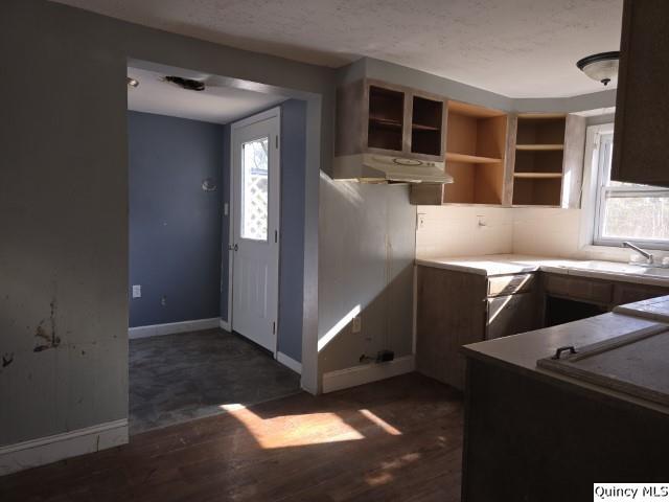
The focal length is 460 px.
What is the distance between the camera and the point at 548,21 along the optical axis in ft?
7.63

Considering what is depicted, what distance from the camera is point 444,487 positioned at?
85.6 inches

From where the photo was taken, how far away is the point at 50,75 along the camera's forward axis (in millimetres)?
2230

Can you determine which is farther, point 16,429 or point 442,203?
point 442,203

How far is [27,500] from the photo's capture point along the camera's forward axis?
203cm

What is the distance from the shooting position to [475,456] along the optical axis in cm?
152

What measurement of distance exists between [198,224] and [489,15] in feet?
11.4

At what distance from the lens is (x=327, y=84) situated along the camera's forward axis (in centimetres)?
312

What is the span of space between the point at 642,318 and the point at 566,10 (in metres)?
1.47

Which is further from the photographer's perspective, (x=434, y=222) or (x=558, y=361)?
(x=434, y=222)

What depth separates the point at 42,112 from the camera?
7.29ft

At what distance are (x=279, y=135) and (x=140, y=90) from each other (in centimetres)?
113

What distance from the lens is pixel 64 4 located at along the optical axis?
7.32ft

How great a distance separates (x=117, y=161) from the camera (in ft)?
7.94

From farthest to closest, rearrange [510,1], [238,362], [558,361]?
[238,362]
[510,1]
[558,361]

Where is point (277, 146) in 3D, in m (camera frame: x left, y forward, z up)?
(0.48, 3.89, 0.88)

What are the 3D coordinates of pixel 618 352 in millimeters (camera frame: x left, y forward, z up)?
(-869, 1405, -312)

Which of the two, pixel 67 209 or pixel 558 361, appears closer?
pixel 558 361

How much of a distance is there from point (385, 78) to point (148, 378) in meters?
2.77

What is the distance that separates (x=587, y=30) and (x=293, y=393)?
283cm

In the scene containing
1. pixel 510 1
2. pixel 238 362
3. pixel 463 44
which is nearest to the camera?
pixel 510 1

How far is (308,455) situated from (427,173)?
1.84 m

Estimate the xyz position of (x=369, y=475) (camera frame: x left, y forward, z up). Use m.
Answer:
(-0.17, 2.27, -1.11)
